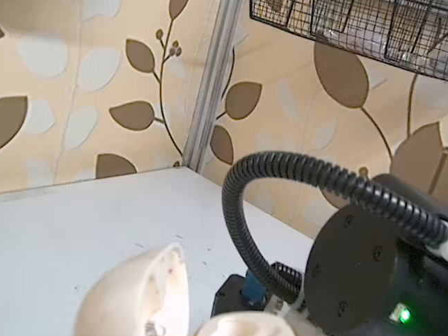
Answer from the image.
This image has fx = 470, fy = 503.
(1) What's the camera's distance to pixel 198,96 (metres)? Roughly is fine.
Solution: 0.98 metres
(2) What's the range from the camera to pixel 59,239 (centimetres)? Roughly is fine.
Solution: 60 centimetres
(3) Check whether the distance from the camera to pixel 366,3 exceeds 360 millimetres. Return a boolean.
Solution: true
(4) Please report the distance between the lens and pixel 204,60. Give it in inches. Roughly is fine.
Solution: 37 inches
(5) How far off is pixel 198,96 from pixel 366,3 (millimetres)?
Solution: 390 millimetres
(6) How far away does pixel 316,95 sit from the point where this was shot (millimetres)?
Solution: 858 millimetres
